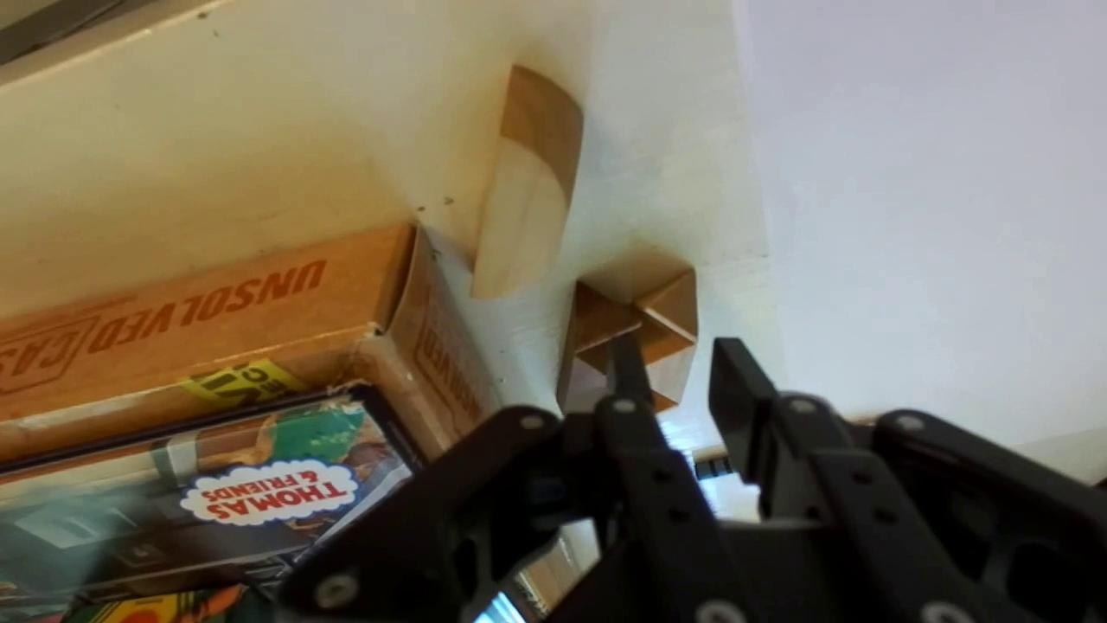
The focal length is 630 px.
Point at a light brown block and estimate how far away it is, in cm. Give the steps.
Location: (527, 190)
Endpoints: (509, 293), (552, 81)
Span in the image = sqrt((552 - 509)^2 + (293 - 81)^2) = 216 px
Real span ≈ 6.3 cm
Depth = focal length * real span / span in the image = 630 * 6.3 / 216 = 18.4 cm
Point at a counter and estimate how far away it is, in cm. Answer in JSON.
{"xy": [666, 190], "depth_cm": 20.0}
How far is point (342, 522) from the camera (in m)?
0.21
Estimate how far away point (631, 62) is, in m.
0.17
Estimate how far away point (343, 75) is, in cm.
17.3
